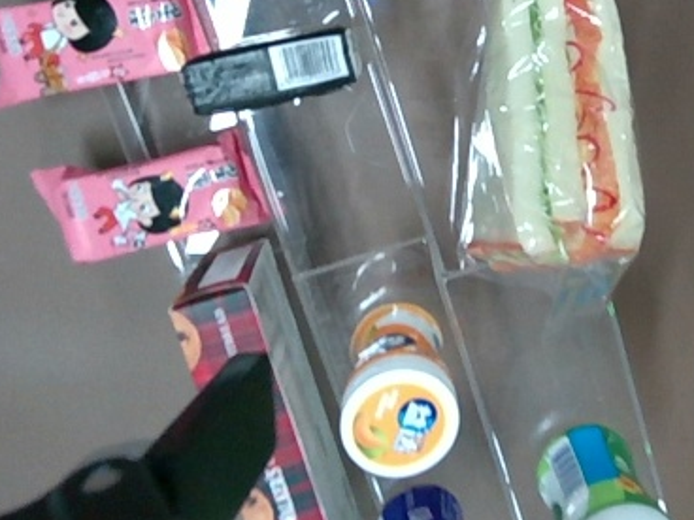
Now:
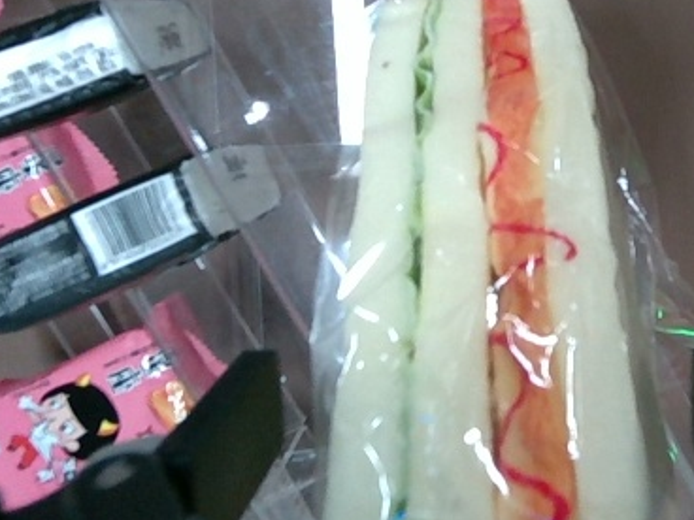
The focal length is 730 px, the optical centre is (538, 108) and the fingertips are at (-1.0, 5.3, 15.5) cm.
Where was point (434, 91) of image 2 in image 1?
[542, 20]
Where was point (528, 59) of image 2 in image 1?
[593, 13]
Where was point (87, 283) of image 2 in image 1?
[268, 93]
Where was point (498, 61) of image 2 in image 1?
[575, 11]
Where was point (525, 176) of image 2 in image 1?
[591, 70]
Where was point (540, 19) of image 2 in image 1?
out of view
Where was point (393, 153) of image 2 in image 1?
[522, 46]
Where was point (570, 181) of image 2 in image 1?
[613, 75]
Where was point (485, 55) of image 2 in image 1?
[567, 6]
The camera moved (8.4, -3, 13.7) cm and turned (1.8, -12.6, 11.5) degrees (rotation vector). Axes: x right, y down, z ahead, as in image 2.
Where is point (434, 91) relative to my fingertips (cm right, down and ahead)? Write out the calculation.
Match in image 1: (542, 20)
Lens distortion: small
Without the rotation = (542, 20) rotated by (-1.8, 12.6, -11.5) degrees = (688, 26)
Disparity in x = 688 − 434 = 254 px
Pixels from centre = 688 − 538 = 150 px
Depth = (focal length × move right − pixels from centre × move ahead) ÷ disparity = (730 × 8.4 − 150 × 13.7) ÷ 254 = (6132 − 2055) ÷ 254 = 4077 ÷ 254 = 16.1 cm
Right of the camera = (x − centre x) × depth ÷ focal length = (434 − 538) × 16.1 ÷ 730 = -2.3 cm
Down from the camera = (y − centre y) × depth ÷ focal length = (91 − 108) × 16.1 ÷ 730 = -0.4 cm
Offset = (right, down, depth) − fingertips = (-2.3, -0.4, 16.1) − (-1.0, 5.3, 15.5) = (-1.3, -5.7, 0.6) cm
Would closing now pinch that exact spot? no
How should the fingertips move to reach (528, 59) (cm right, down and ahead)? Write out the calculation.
Match in image 1: (593, 13)
Lens distortion: small
Without the rotation = (593, 13) rotated by (-1.8, 12.6, -11.5) degrees = (739, 7)
Disparity in x = 739 − 528 = 211 px
Pixels from centre = 739 − 538 = 201 px
Depth = (focal length × move right − pixels from centre × move ahead) ÷ disparity = (730 × 8.4 − 201 × 13.7) ÷ 211 = (6132 − 2753.7) ÷ 211 = 3378.3 ÷ 211 = 16.0 cm
Right of the camera = (x − centre x) × depth ÷ focal length = (528 − 538) × 16.0 ÷ 730 = -0.2 cm
Down from the camera = (y − centre y) × depth ÷ focal length = (59 − 108) × 16.0 ÷ 730 = -1.1 cm
Offset = (right, down, depth) − fingertips = (-0.2, -1.1, 16.0) − (-1.0, 5.3, 15.5) = (0.8, -6.4, 0.5) cm
Would closing now pinch that exact spot? no
